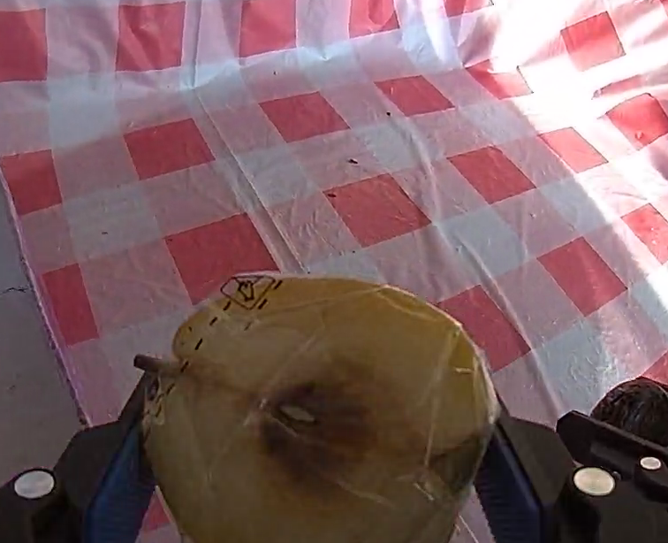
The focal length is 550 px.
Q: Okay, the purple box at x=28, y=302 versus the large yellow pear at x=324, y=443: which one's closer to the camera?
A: Between the purple box at x=28, y=302 and the large yellow pear at x=324, y=443, the one more in the foreground is the large yellow pear.
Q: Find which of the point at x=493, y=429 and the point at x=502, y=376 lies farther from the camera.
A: As for the point at x=493, y=429 and the point at x=502, y=376, the farther away is the point at x=502, y=376.
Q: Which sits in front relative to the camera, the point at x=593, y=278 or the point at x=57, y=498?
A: Of the point at x=57, y=498 and the point at x=593, y=278, the one nearer the lens is the point at x=57, y=498.
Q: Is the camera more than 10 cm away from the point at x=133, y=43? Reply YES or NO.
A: YES
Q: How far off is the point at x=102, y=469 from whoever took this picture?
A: Along the camera's viewing axis, the point at x=102, y=469 is 8 cm out.
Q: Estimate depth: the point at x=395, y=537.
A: The picture puts the point at x=395, y=537 at a depth of 8 cm.
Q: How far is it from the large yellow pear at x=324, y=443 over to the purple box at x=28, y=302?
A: The vector from the large yellow pear at x=324, y=443 to the purple box at x=28, y=302 has a length of 25 cm.
